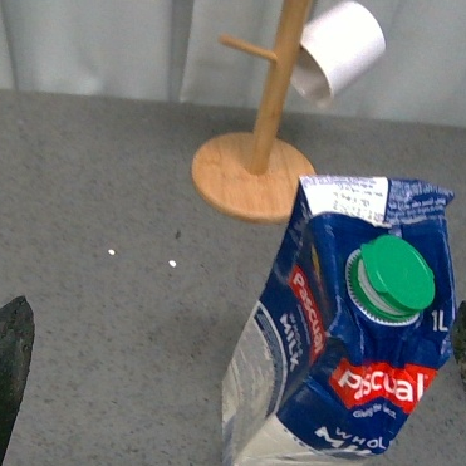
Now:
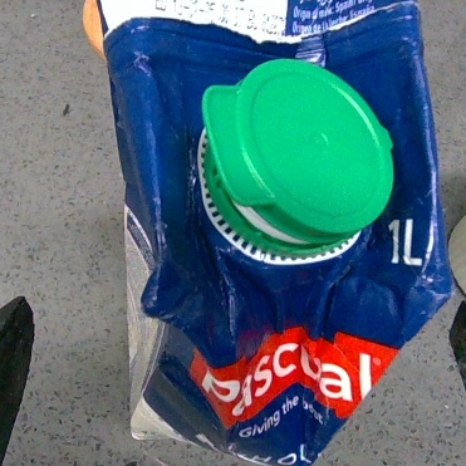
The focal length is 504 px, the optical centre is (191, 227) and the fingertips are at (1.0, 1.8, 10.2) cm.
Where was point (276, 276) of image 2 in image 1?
[379, 330]
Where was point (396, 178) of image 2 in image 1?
[435, 291]
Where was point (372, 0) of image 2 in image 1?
[424, 212]
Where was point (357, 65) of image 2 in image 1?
[417, 240]
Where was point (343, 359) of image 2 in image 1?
[409, 377]
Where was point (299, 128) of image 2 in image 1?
[396, 263]
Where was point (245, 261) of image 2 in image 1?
[367, 320]
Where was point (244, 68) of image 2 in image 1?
[367, 235]
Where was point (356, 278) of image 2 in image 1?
[415, 337]
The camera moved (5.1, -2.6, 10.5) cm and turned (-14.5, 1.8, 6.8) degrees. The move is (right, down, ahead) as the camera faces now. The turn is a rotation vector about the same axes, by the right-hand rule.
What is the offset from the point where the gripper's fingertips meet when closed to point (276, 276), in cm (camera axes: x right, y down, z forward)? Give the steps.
Same point in image 1: (379, 330)
Lens distortion: small
With the camera's turn undone = (379, 330) rotated by (14.5, -1.8, -6.8) degrees = (362, 179)
Parallax in y = 179 - 276 = -97 px
Pixels from centre = 179 - 227 = -48 px
Depth = (focal length · move down - pixels from centre · move ahead) / parallax = (504 · (-2.6) - (-48) · 10.5) / (-97) = (-1310.4 - (-504)) / (-97) = -806.4 / (-97) = 8.3 cm
Right of the camera = (x - centre x) · depth / focal length = (276 - 191) · 8.3 / 504 = 1.4 cm
Down from the camera = (y - centre y) · depth / focal length = (276 - 227) · 8.3 / 504 = 0.8 cm
Offset = (right, down, depth) - fingertips = (1.4, 0.8, 8.3) - (1.0, 1.8, 10.2) = (0.4, -1.0, -1.9) cm
Between the fingers? no
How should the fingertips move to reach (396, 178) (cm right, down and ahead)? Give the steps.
Same point in image 1: (435, 291)
Lens distortion: small
With the camera's turn undone = (435, 291) rotated by (14.5, -1.8, -6.8) degrees = (416, 135)
Parallax in y = 135 - 178 = -43 px
Pixels from centre = 135 - 227 = -92 px
Depth = (focal length · move down - pixels from centre · move ahead) / parallax = (504 · (-2.6) - (-92) · 10.5) / (-43) = (-1310.4 - (-966)) / (-43) = -344.4 / (-43) = 8.0 cm
Right of the camera = (x - centre x) · depth / focal length = (396 - 191) · 8.0 / 504 = 3.3 cm
Down from the camera = (y - centre y) · depth / focal length = (178 - 227) · 8.0 / 504 = -0.8 cm
Offset = (right, down, depth) - fingertips = (3.3, -0.8, 8.0) - (1.0, 1.8, 10.2) = (2.3, -2.6, -2.2) cm
Between the fingers? no
